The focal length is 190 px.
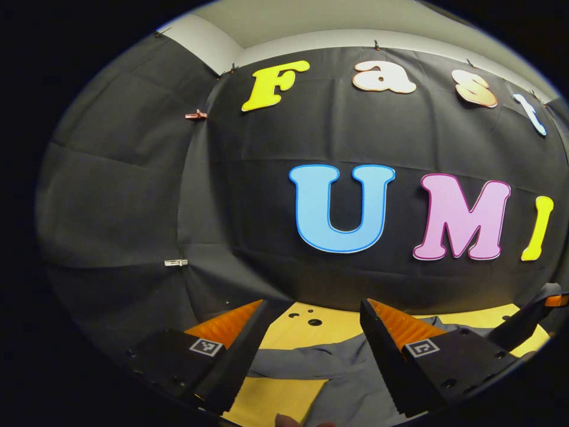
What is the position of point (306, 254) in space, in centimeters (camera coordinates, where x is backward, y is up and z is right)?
(-65.1, -16.3, 7.4)

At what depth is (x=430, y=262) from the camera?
46.0 cm

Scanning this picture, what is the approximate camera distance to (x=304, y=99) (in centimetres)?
59.5

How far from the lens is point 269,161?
0.665 metres

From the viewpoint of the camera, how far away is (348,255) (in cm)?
58.2

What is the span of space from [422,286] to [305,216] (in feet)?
1.661

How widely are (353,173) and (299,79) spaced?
1.694 ft

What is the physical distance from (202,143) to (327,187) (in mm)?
628

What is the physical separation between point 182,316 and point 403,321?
2.852ft

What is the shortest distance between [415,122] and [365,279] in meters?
0.634

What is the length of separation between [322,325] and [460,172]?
2.573 feet

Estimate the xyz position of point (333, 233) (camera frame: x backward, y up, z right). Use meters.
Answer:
(-0.587, -0.072, 0.157)

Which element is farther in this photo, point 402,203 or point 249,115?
point 249,115

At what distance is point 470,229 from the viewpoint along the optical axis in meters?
0.377

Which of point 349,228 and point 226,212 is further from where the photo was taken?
point 226,212

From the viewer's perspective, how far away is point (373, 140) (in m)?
0.511

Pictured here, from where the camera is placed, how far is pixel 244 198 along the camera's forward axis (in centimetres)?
72.2

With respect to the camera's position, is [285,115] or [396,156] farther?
[285,115]

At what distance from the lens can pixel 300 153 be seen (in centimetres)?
61.6

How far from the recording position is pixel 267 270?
29.11 inches

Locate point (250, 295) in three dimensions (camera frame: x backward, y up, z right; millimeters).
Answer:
(-754, -399, -162)
